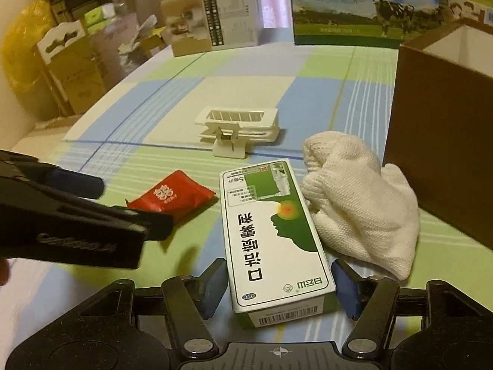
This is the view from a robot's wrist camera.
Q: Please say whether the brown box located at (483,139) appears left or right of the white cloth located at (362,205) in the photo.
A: right
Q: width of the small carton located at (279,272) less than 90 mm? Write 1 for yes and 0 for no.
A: 1
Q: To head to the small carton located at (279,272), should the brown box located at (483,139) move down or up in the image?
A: down
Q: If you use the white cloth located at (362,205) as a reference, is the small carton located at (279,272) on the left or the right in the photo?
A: left
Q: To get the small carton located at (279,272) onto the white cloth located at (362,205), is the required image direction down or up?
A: up
